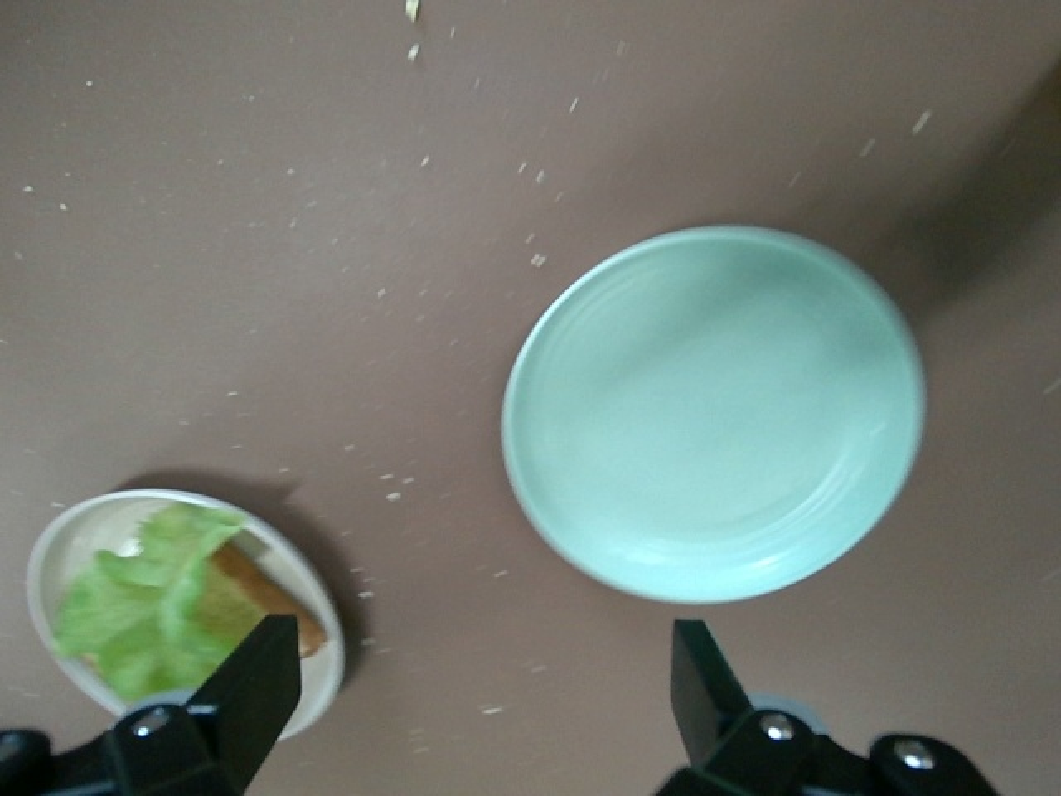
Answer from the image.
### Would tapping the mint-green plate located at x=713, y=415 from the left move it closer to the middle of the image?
No

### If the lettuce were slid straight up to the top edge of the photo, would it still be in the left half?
Yes

